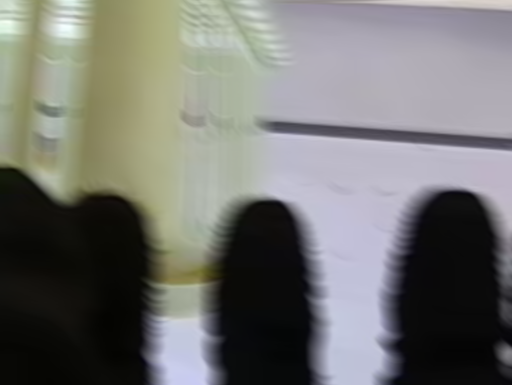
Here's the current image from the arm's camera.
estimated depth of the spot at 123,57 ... 25.4 cm.
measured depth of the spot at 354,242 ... 54.7 cm.
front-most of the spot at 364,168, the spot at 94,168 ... The spot at 94,168.
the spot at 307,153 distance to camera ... 55.4 cm.
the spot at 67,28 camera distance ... 25.4 cm.
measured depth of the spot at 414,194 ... 53.6 cm.
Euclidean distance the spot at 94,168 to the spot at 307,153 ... 31.9 cm.
